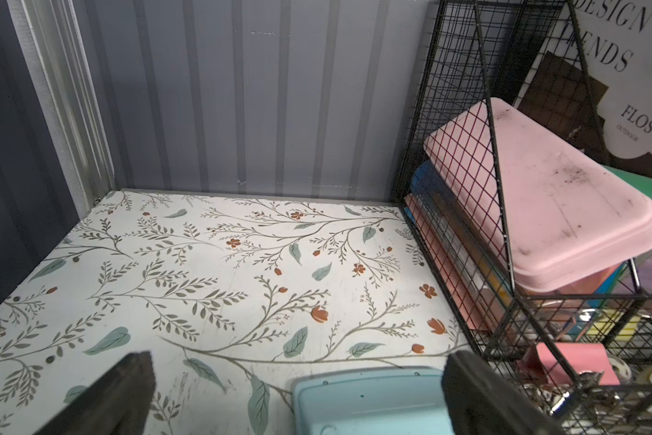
**For alignment with the light blue calculator @ (369, 417), is a rightward move of the end effector required? Yes or no?**
Yes.

**From the wrist camera's point of view, how high or low is the light blue calculator @ (369, 417) relative to the gripper's aim? Measure in centimetres. No need to be exact.**
11 down

**Still short of the light blue calculator @ (369, 417) after the jaws advance 7.6 centimeters straight ahead? Yes or no?**
No.

